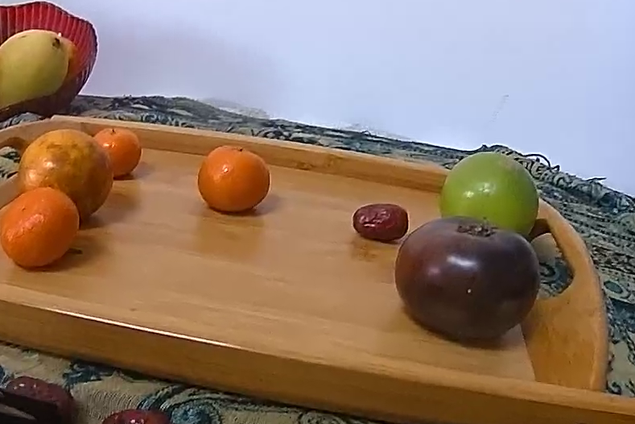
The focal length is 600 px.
Q: If I add a logo on one half, which half makes it overlap the dark purple fruit at (466, 276), left or right?
A: right
Q: Suppose a haze effect is added that grows stronger toward the bottom of the picture; which of the dark purple fruit at (466, 276) or the green apple looks hazier?
A: the dark purple fruit
